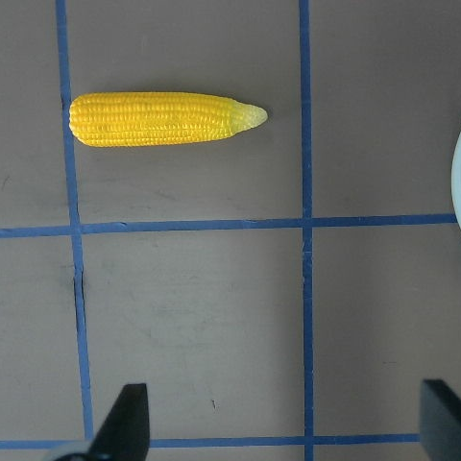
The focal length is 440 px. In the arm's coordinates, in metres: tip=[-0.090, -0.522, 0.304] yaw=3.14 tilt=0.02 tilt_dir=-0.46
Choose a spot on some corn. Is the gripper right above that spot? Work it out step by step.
Corn: pixel (105, 119)
Where the gripper would land: (263, 258)
Gap right in the picture ≈ -0.144 m
Gap up in the picture ≈ 0.138 m
Picture right, in the arm's axes = (cos(yaw), sin(yaw)) = (cos(3.14), sin(3.14)) = (-1.000, 0.002)
Picture up, in the arm's axes = (-sin(yaw), cos(yaw)) = (-0.002, -1.000)
Move = gap right × picture right + gap up × picture up = -0.144 × (-1.000, 0.002) + 0.138 × (-0.002, -1.000) = (0.144, -0.138) m
New position = tip + move = (-0.090, -0.522) + (0.144, -0.138) = (0.054, -0.660) m
Distance to move = √(0.144² + (-0.138)²) = 0.199 m
Lined up (within 0.02 m)? 0.199 ≥ 0.02, so no
